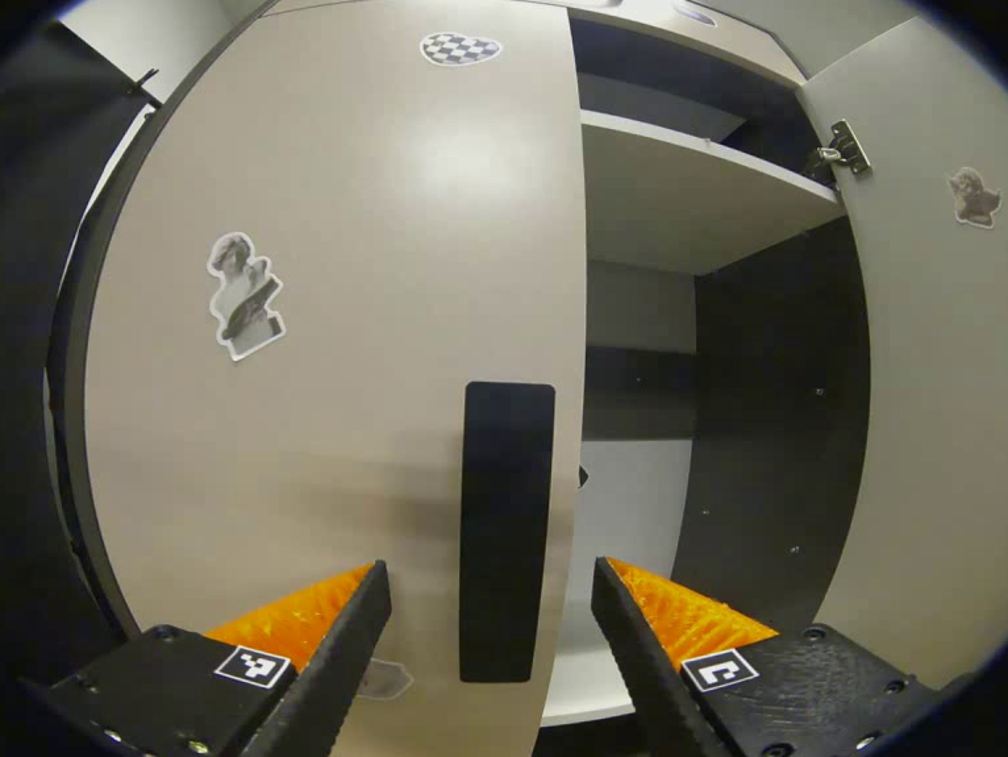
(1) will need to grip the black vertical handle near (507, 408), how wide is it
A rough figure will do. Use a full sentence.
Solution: To grasp the black vertical handle near (507, 408), the gripper must open about 3 cm.
